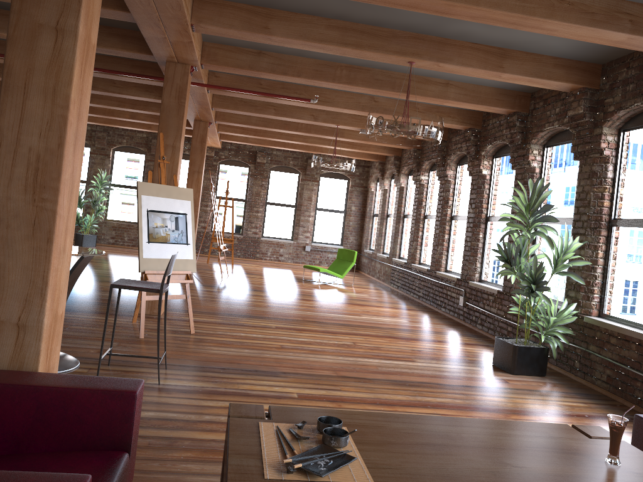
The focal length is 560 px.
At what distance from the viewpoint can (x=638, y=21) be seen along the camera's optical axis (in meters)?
4.44

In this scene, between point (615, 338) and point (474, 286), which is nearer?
point (615, 338)

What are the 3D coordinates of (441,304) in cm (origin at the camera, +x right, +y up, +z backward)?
(212, -157, -984)

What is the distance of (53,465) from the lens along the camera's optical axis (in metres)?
2.05

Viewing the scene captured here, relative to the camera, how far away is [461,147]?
31.6 ft

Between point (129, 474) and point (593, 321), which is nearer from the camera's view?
point (129, 474)

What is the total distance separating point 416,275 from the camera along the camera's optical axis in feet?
37.2

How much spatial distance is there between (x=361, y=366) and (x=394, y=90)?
3600 millimetres

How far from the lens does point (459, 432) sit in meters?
2.34

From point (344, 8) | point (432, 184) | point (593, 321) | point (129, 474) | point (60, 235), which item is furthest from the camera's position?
point (432, 184)

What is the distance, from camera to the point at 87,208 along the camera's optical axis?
15.4 meters

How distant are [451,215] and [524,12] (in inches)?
244

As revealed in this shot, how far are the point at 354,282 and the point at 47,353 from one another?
10938 millimetres

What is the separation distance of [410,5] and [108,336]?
13.6 ft

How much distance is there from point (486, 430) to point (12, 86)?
2517 mm

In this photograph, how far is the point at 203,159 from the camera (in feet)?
36.5

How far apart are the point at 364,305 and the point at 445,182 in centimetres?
276

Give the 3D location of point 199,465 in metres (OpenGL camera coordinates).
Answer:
(-0.65, -1.33, -2.96)

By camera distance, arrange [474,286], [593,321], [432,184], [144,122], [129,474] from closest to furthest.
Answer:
1. [129,474]
2. [593,321]
3. [474,286]
4. [432,184]
5. [144,122]

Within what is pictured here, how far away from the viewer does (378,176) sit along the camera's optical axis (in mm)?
14924

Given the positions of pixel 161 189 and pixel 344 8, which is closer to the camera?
pixel 344 8

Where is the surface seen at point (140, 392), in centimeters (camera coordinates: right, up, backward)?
(-75, -74, -232)

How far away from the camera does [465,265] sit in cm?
903
